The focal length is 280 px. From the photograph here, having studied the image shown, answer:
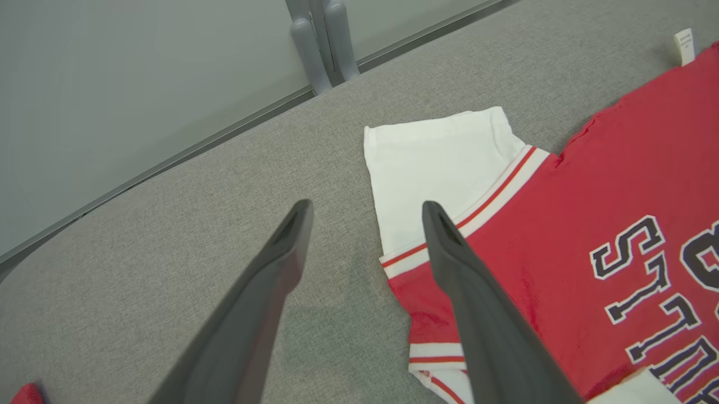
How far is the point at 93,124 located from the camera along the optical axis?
44.4cm

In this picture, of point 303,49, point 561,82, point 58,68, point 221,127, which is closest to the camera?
point 561,82

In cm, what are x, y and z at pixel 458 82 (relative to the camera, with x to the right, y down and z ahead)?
(9.8, -11.0, 27.0)

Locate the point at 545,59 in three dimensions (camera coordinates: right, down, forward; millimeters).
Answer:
(189, -137, 272)

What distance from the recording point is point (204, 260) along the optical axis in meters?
0.227

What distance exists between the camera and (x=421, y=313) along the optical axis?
7.71 inches

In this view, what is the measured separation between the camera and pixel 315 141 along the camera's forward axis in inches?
10.26

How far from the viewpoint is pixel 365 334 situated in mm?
200

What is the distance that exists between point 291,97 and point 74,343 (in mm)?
530

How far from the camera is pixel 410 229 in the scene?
0.216m

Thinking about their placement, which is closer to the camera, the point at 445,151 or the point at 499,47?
the point at 445,151

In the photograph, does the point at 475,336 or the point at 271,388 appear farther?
the point at 271,388

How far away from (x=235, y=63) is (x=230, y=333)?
53.5cm

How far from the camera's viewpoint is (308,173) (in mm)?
247

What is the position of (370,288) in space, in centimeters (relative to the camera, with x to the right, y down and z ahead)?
(0.9, 7.2, 21.0)

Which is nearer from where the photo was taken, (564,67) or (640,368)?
(640,368)

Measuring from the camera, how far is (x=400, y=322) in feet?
0.661

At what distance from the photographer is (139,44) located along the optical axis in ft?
1.241

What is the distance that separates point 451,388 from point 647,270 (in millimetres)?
175

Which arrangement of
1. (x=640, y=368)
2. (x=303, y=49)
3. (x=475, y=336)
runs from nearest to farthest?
(x=475, y=336) < (x=640, y=368) < (x=303, y=49)

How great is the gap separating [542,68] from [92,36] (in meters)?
0.545

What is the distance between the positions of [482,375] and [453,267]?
0.089 feet

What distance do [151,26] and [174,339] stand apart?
40.9cm
